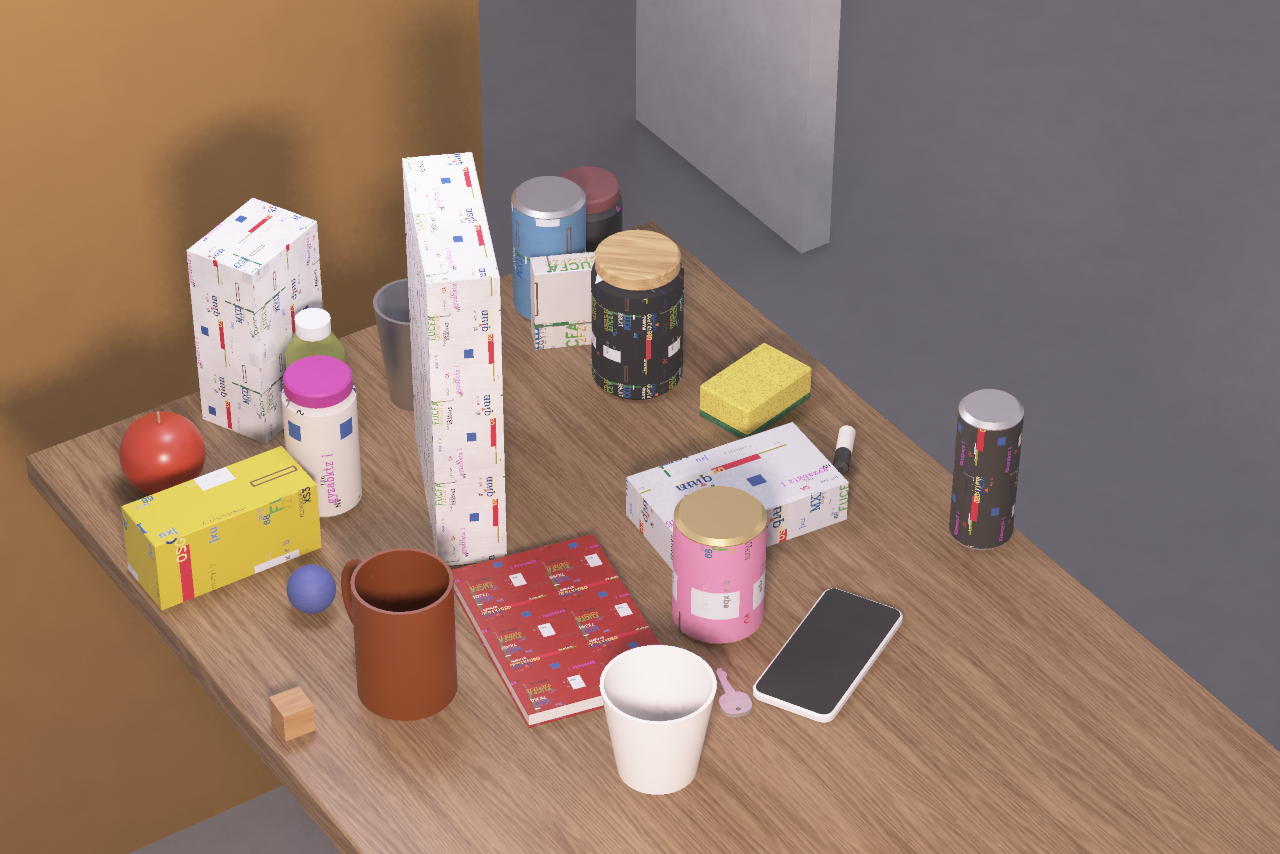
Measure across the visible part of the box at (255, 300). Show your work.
Actual size ≈ 20.8 cm
Opposite edges: (249, 200), (265, 443)
Size in pixels = √((265 - 249)² + (443 - 200)²) = 244 px
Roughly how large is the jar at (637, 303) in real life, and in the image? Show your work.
Actual size ≈ 14.8 cm
Opposite edges: (637, 230), (637, 399)
Size in pixels = 399 - 230 = 169 px
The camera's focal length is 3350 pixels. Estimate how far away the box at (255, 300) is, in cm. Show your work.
Depth = focal length · actual size / size in pixels = 3350 · 20.8 / 244 = 285.6 cm
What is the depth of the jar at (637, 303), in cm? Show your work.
Depth = focal length · actual size / size in pixels = 3350 · 14.8 / 169 = 293.4 cm
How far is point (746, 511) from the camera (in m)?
2.643
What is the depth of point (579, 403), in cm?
293.2
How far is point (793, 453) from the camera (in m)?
2.811
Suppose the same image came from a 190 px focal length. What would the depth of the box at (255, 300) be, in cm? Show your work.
Depth = focal length · actual size / size in pixels = 190 · 20.8 / 244 = 16.2 cm
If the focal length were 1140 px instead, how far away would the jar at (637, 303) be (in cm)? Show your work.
Depth = focal length · actual size / size in pixels = 1140 · 14.8 / 169 = 99.8 cm
